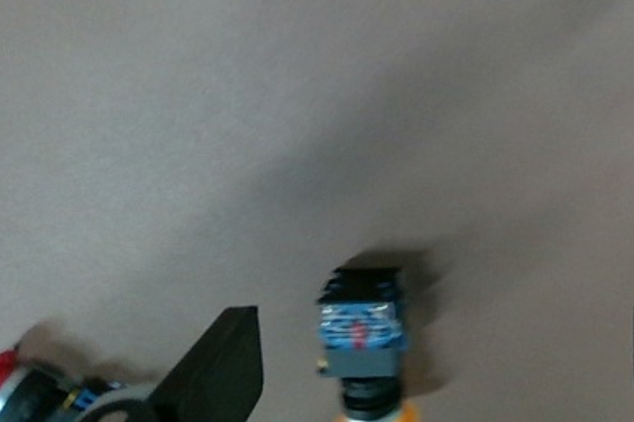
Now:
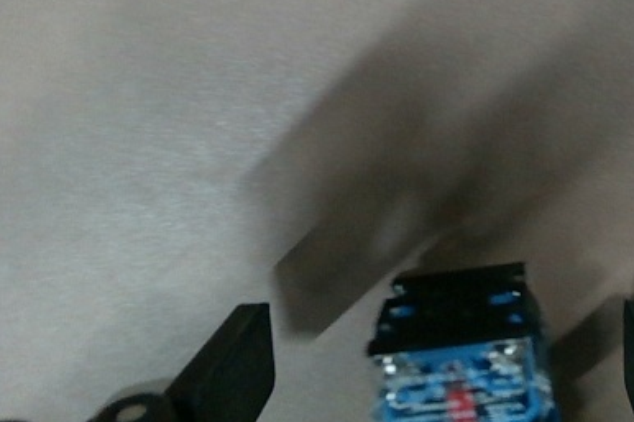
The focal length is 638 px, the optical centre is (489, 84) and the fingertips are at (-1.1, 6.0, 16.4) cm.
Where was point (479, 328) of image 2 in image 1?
[370, 297]
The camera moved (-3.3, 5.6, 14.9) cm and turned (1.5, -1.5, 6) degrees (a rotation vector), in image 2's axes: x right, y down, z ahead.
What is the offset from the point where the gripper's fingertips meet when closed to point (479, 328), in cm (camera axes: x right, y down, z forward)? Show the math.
Match in image 1: (370, 297)
Lens distortion: small
Corrected for the turn = (370, 297) rotated by (-1.5, 1.5, -6) degrees = (410, 325)
Parallax in x = 410 - 479 = -69 px
Pixels from centre = 410 - 489 = -79 px
Depth = (focal length * move right - pixels from centre * move ahead) / parallax = (638 * (-3.3) - (-79) * 14.9) / (-69) = (-2105.4 - (-1177.1)) / (-69) = -928.3 / (-69) = 13.5 cm
Right of the camera = (x - centre x) * depth / focal length = (479 - 489) * 13.5 / 638 = -0.2 cm
Down from the camera = (y - centre y) * depth / focal length = (328 - 84) * 13.5 / 638 = 5.2 cm
From the fingertips = (right, down, depth) - fingertips = (-0.2, 5.2, 13.5) - (-1.1, 6.0, 16.4) = (0.9, -0.8, -2.9) cm
Would the fingertips close on that exact spot? maybe
